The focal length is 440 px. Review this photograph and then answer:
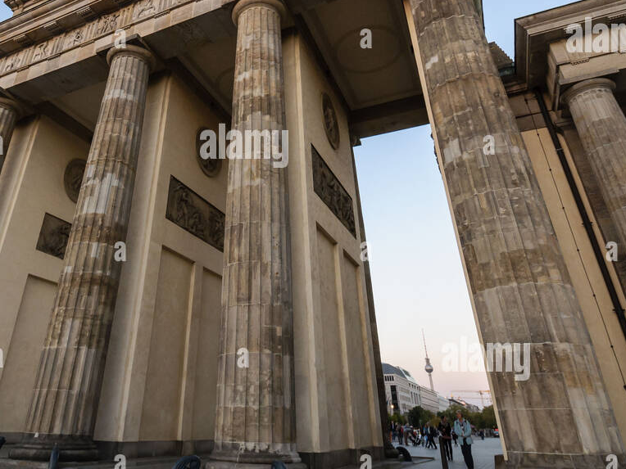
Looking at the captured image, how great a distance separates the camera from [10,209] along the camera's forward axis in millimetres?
12530

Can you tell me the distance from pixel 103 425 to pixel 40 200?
809cm

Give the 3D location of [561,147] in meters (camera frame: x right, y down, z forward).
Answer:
(6.35, -2.37, 12.56)

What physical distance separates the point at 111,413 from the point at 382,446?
712cm

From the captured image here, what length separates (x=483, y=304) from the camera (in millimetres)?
6939

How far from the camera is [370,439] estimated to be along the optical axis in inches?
469

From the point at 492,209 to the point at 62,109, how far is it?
46.5ft

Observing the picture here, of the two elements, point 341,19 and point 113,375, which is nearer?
point 113,375

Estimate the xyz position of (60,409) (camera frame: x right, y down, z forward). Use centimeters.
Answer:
(-492, 338, 833)

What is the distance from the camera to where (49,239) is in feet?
45.2

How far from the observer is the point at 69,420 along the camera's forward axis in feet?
27.3

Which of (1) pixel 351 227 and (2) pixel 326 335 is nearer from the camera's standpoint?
(2) pixel 326 335

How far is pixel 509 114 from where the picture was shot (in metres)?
7.65

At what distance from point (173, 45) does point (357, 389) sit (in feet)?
33.3

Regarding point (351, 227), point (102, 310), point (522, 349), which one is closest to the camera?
point (522, 349)

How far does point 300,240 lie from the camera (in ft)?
30.6

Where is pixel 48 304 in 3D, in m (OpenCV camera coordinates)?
(-8.72, 2.32, 13.71)

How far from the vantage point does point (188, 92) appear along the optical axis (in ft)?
43.7

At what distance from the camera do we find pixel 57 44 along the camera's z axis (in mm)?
12399

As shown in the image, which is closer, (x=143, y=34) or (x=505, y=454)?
(x=505, y=454)

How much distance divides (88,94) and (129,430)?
10.7 m

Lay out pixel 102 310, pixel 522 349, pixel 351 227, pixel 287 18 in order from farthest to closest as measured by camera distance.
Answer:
1. pixel 351 227
2. pixel 287 18
3. pixel 102 310
4. pixel 522 349

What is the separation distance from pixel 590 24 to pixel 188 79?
35.5ft
